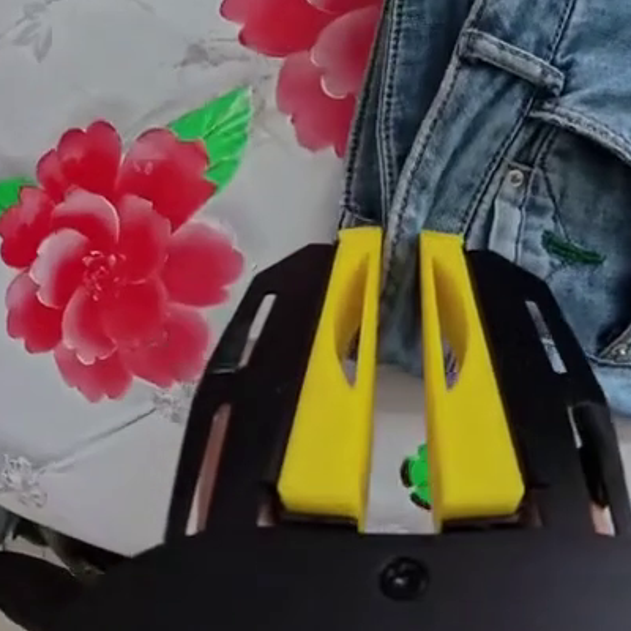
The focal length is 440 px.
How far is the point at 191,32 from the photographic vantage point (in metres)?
0.192

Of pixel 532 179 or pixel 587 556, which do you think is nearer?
pixel 587 556

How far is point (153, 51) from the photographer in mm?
195

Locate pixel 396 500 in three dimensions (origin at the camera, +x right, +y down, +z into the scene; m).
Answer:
(0.034, 0.087, 0.198)

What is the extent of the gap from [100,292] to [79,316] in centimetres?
1.6

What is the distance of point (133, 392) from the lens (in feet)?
0.669

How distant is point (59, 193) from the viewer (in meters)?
0.204

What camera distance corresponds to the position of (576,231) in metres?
0.166

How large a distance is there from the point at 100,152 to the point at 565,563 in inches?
9.26

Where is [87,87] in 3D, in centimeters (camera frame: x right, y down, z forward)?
(-12.5, -11.0, 19.9)

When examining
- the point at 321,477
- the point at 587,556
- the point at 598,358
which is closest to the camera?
the point at 587,556

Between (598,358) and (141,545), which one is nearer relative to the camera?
(598,358)

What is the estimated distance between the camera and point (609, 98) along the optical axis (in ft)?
0.464

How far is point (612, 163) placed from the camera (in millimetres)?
154

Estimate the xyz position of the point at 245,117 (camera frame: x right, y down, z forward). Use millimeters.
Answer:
(-36, -90, 194)

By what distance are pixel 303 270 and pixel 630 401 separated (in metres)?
0.167

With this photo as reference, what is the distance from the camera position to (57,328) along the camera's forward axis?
0.206 meters

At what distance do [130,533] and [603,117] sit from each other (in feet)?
0.986

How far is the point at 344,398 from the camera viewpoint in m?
0.080

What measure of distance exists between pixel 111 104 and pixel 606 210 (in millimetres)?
244

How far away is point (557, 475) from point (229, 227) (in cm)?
16.9

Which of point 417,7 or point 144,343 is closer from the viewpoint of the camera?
point 417,7

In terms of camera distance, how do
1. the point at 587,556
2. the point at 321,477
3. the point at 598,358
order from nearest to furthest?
the point at 587,556, the point at 321,477, the point at 598,358
